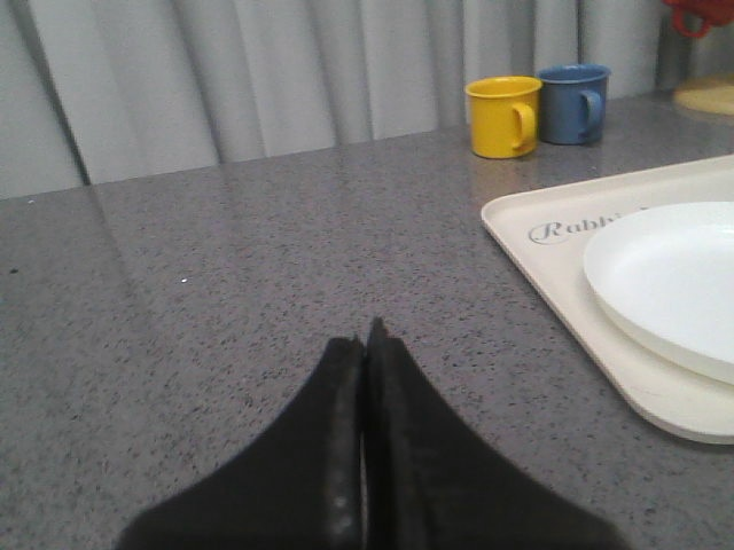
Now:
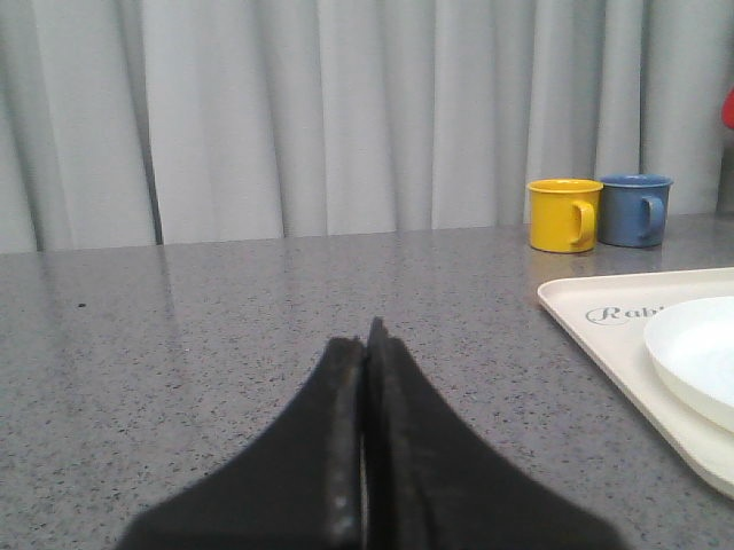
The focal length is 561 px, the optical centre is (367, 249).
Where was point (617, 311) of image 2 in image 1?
[558, 226]
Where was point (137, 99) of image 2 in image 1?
[28, 24]
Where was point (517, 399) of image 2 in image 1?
[465, 339]
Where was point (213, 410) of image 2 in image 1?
[167, 384]
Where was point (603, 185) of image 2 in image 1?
[542, 82]
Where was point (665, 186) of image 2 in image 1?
[603, 78]
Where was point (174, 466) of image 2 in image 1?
[134, 452]
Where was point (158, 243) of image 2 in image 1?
[86, 184]
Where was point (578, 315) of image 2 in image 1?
[521, 236]
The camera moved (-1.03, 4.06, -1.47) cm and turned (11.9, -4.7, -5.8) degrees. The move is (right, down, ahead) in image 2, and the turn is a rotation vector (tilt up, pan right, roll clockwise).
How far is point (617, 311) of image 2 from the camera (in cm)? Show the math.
In image 1: (558, 226)
Lens distortion: small
Without the rotation = (558, 226) rotated by (-11.9, 4.7, 5.8) degrees = (610, 367)
Disparity in y = 367 - 311 = 56 px
Pixels from centre = 367 - 249 = 118 px
Depth = (focal length × move down - pixels from centre × move ahead) / disparity = (561 × 4.06 - 118 × (-1.47)) / 56 = (2277.66 - (-173.46)) / 56 = 2451.12 / 56 = 43.8 cm
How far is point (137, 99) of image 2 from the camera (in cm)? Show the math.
In image 1: (28, 24)
Lens distortion: small
Without the rotation = (28, 24) rotated by (-11.9, 4.7, 5.8) degrees = (122, 130)
Disparity in y = 130 - 99 = 31 px
Pixels from centre = 130 - 249 = -119 px
Depth = (focal length × move down - pixels from centre × move ahead) / disparity = (561 × 4.06 - (-119) × (-1.47)) / 31 = (2277.66 - 174.93) / 31 = 2102.73 / 31 = 67.8 cm
